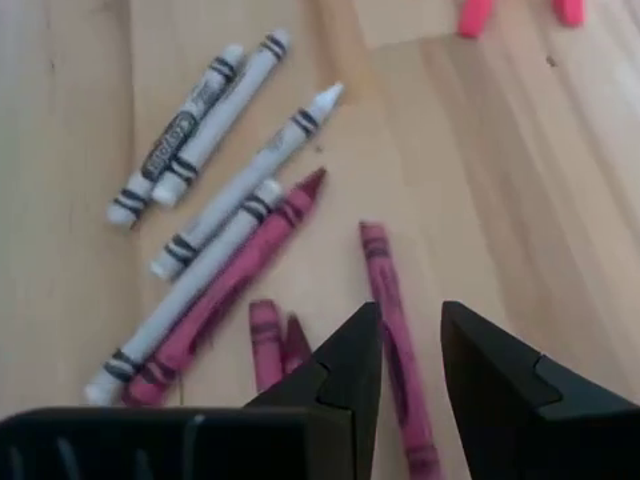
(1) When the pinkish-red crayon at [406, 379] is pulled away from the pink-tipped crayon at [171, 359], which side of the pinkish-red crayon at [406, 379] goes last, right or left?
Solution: left
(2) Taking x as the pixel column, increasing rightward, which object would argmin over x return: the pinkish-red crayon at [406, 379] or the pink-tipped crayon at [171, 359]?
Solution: the pink-tipped crayon
